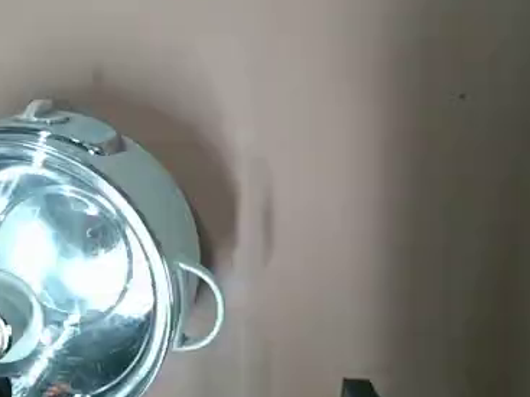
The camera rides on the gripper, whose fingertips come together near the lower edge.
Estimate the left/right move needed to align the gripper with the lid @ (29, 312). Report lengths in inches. 4.8 in left
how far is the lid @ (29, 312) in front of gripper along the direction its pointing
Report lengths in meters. 0.227 m
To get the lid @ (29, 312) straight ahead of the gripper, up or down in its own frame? down
